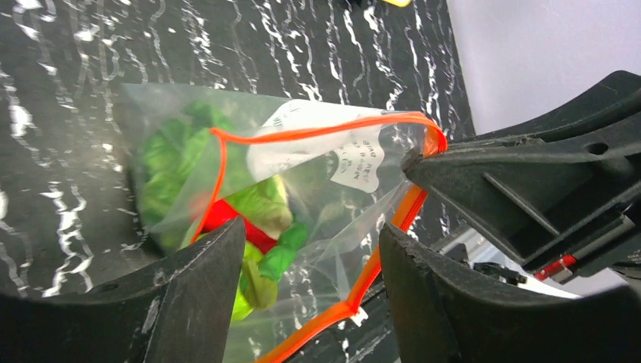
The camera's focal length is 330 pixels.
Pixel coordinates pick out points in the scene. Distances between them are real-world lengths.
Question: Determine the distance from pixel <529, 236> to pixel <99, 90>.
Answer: 37.6 centimetres

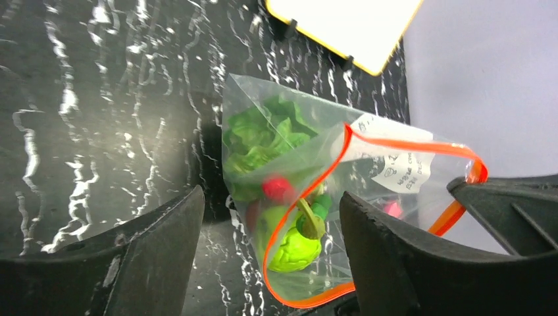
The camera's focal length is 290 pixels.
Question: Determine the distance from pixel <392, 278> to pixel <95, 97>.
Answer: 35.3 centimetres

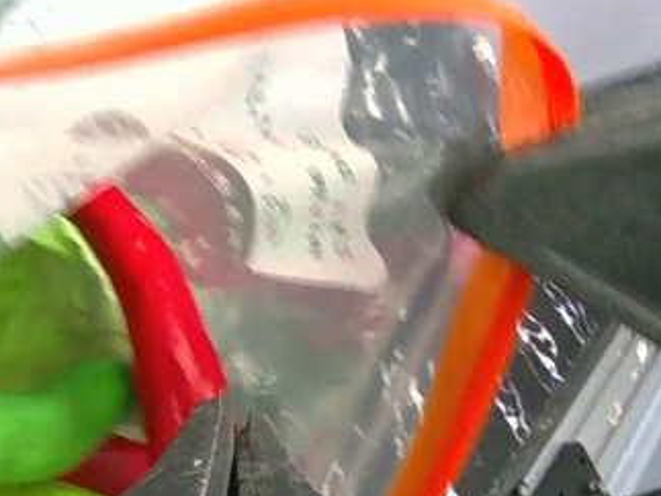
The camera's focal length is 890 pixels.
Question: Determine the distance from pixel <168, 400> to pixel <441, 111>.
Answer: 7.9 centimetres

